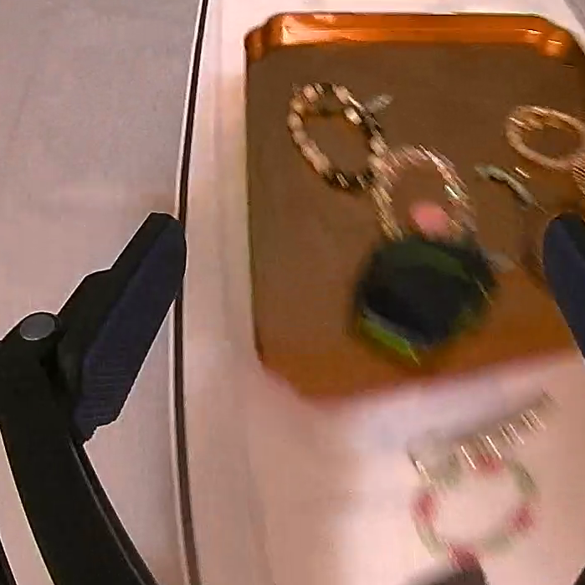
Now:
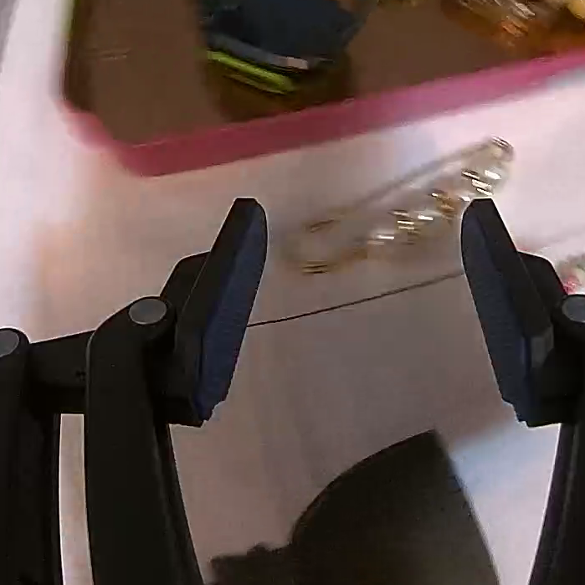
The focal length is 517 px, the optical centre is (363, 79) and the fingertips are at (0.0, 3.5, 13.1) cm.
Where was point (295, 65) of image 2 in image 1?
[425, 342]
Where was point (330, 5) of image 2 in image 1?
[451, 295]
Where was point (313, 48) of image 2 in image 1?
[439, 332]
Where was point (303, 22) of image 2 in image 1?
[433, 305]
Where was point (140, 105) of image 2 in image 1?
[307, 350]
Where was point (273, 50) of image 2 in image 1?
[411, 331]
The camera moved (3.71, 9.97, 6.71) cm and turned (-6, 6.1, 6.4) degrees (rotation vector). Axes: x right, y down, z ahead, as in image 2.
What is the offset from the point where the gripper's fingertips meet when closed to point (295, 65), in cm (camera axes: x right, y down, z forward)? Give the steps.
In image 1: (425, 342)
Lens distortion: too large to triangulate
Depth ≈ 16.0 cm
Right of the camera = (x - centre x) × depth / focal length = (295 - 363) × 16.0 / 517 = -2.1 cm
Down from the camera = (y - centre y) × depth / focal length = (65 - 79) × 16.0 / 517 = -0.4 cm
From the fingertips = (right, down, depth) - fingertips = (-2.1, -0.4, 16.0) - (0.0, 3.5, 13.1) = (-2.1, -3.9, 2.9) cm
Would closing now pinch that exact spot? no
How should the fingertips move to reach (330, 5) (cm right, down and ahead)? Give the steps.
In image 1: (451, 295)
Lens distortion: too large to triangulate
Depth ≈ 17.4 cm
Right of the camera = (x - centre x) × depth / focal length = (330 - 363) × 17.4 / 517 = -1.1 cm
Down from the camera = (y - centre y) × depth / focal length = (5 - 79) × 17.4 / 517 = -2.5 cm
From the fingertips = (right, down, depth) - fingertips = (-1.1, -2.5, 17.4) - (0.0, 3.5, 13.1) = (-1.1, -6.0, 4.3) cm
Would closing now pinch that exact spot? no
